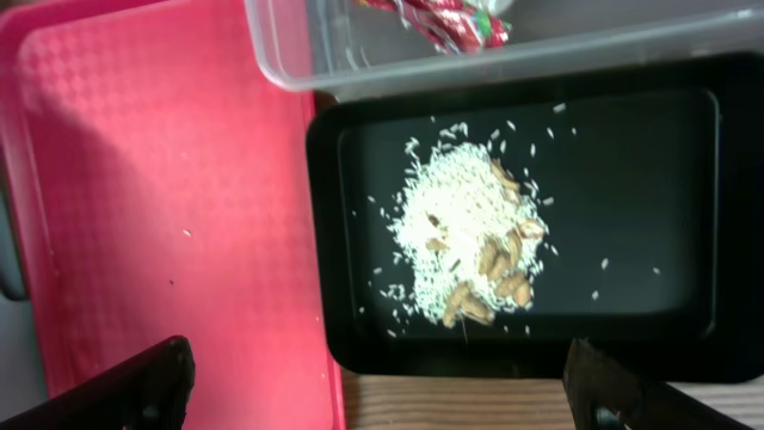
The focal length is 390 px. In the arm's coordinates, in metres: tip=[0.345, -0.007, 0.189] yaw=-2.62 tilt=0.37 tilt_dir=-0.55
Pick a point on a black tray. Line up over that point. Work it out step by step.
Black tray: at (635, 173)
Where the gripper would land: (427, 234)
Gap right in the image ~ 0.135 m
Gap up in the image ~ 0.046 m
Image right, in the arm's axes = (cos(yaw), sin(yaw)) = (cos(-2.62), sin(-2.62)) = (-0.867, -0.498)
Image up, in the arm's axes = (-sin(yaw), cos(yaw)) = (0.498, -0.867)
Move = gap right * image right + gap up * image up = 0.135 * (-0.867, -0.498) + 0.046 * (0.498, -0.867) = (-0.094, -0.107) m
New position = tip + move = (0.345, -0.007) + (-0.094, -0.107) = (0.251, -0.114) m
Length of the move = sqrt((-0.094)**2 + (-0.107)**2) = 0.142 m
Lined up already (within 0.02 m)? 0.142 >= 0.02, so no
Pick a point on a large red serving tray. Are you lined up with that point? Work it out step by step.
Large red serving tray: at (152, 130)
Where the gripper would land: (427, 234)
Gap right in the image ~ -0.235 m
Gap up in the image ~ 0.079 m
Image right, in the arm's axes = (cos(yaw), sin(yaw)) = (cos(-2.62), sin(-2.62)) = (-0.867, -0.498)
Image up, in the arm's axes = (-sin(yaw), cos(yaw)) = (0.498, -0.867)
Move = gap right * image right + gap up * image up = -0.235 * (-0.867, -0.498) + 0.079 * (0.498, -0.867) = (0.243, 0.049) m
New position = tip + move = (0.345, -0.007) + (0.243, 0.049) = (0.588, 0.042) m
Length of the move = sqrt(0.243**2 + 0.049**2) = 0.248 m
Lined up (within 0.02 m)? 0.248 >= 0.02, so no
